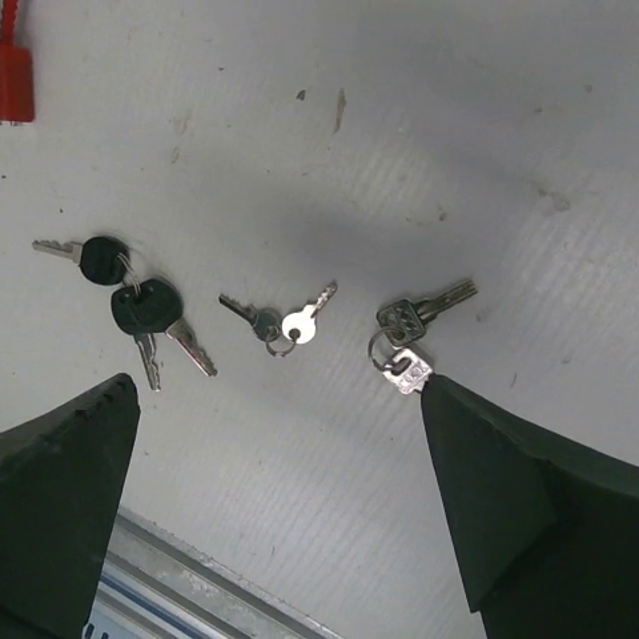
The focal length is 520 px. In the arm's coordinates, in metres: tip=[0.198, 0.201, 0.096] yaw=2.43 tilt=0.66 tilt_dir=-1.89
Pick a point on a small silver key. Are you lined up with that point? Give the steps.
Small silver key: pixel (409, 318)
Where the gripper would land, going straight down: (335, 316)
Gap right in the image ~ 0.031 m
Gap up in the image ~ 0.003 m
Image right, in the arm's axes = (cos(yaw), sin(yaw)) = (cos(2.43), sin(2.43)) = (-0.757, 0.653)
Image up, in the arm's axes = (-sin(yaw), cos(yaw)) = (-0.653, -0.757)
Move = gap right * image right + gap up * image up = 0.031 * (-0.757, 0.653) + 0.003 * (-0.653, -0.757) = (-0.025, 0.018) m
New position = tip + move = (0.198, 0.201) + (-0.025, 0.018) = (0.173, 0.219) m
Distance to move = sqrt((-0.025)**2 + 0.018**2) = 0.031 m
Lined up (within 0.02 m)? 0.031 >= 0.02, so no
